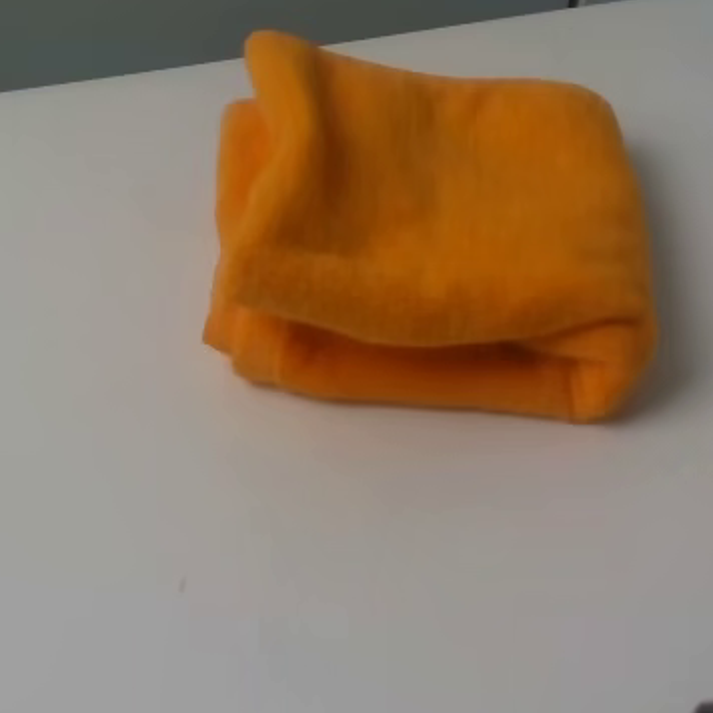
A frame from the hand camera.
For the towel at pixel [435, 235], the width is 17.8 centimetres.
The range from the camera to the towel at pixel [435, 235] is 48.7 centimetres.
